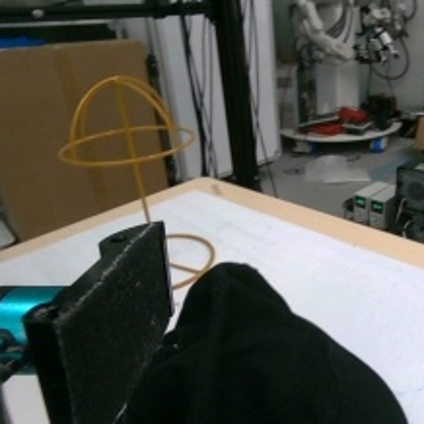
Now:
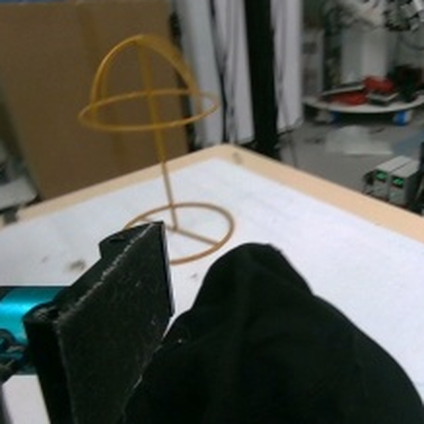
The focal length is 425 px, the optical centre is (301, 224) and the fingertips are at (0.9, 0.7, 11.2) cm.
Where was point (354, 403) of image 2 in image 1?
[332, 408]
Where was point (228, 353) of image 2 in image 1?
[207, 363]
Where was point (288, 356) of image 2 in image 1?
[265, 364]
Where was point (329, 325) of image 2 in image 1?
[303, 336]
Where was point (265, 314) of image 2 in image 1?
[241, 325]
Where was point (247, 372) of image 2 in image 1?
[227, 381]
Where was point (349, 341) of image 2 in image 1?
[323, 350]
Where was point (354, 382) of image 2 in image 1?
[331, 388]
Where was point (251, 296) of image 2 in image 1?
[227, 310]
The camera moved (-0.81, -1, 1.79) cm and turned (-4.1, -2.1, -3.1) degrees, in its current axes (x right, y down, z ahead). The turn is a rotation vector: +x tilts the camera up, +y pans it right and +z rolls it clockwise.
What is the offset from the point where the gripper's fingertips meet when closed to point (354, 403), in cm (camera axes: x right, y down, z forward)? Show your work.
Match in image 1: (332, 408)
Lens distortion: small
Without the rotation = (332, 408) rotated by (4.1, 2.1, 3.1) degrees = (338, 375)
Shift in y = 375 - 403 = -28 px
Pixels from centre = 375 - 224 = 151 px
Depth = (focal length * move down - pixels from centre * move ahead) / shift = (425 * (-1) - 151 * 1.79) / (-28) = (-425 - 270.29) / (-28) = -695.29 / (-28) = 24.8 cm
Right of the camera = (x - centre x) * depth / focal length = (354 - 301) * 24.8 / 425 = 3.1 cm
Down from the camera = (y - centre y) * depth / focal length = (403 - 224) * 24.8 / 425 = 10.4 cm
Offset = (right, down, depth) - fingertips = (3.1, 10.4, 24.8) - (0.9, 0.7, 11.2) = (2.2, 9.7, 13.6) cm
Between the fingers? no
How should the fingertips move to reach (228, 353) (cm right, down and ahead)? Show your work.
Match in image 1: (207, 363)
Lens distortion: small
Without the rotation = (207, 363) rotated by (4.1, 2.1, 3.1) degrees = (219, 324)
Shift in y = 324 - 353 = -29 px
Pixels from centre = 324 - 224 = 100 px
Depth = (focal length * move down - pixels from centre * move ahead) / shift = (425 * (-1) - 100 * 1.79) / (-29) = (-425 - 179) / (-29) = -604 / (-29) = 20.8 cm
Right of the camera = (x - centre x) * depth / focal length = (228 - 301) * 20.8 / 425 = -3.6 cm
Down from the camera = (y - centre y) * depth / focal length = (353 - 224) * 20.8 / 425 = 6.3 cm
Offset = (right, down, depth) - fingertips = (-3.6, 6.3, 20.8) - (0.9, 0.7, 11.2) = (-4.5, 5.6, 9.6) cm
Between the fingers? no
